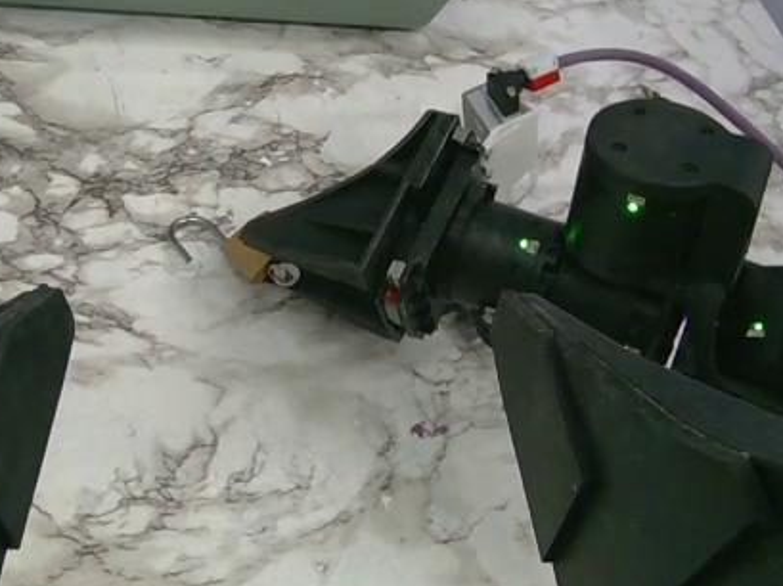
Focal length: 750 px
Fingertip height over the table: 26.7 cm
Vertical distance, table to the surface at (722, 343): 17.3 cm
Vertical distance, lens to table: 39.9 cm
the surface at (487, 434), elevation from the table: 0.0 cm
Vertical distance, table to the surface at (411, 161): 12.2 cm
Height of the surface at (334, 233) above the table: 8.8 cm
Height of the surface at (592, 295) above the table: 14.9 cm
